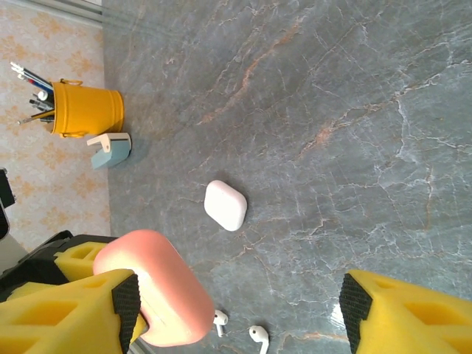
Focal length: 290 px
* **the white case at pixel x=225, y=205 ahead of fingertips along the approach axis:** 19.7 centimeters
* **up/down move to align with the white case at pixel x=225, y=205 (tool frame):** down: 9.4 centimeters
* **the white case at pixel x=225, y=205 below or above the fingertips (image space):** above
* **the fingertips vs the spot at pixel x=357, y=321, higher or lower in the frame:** higher
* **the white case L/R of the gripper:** left
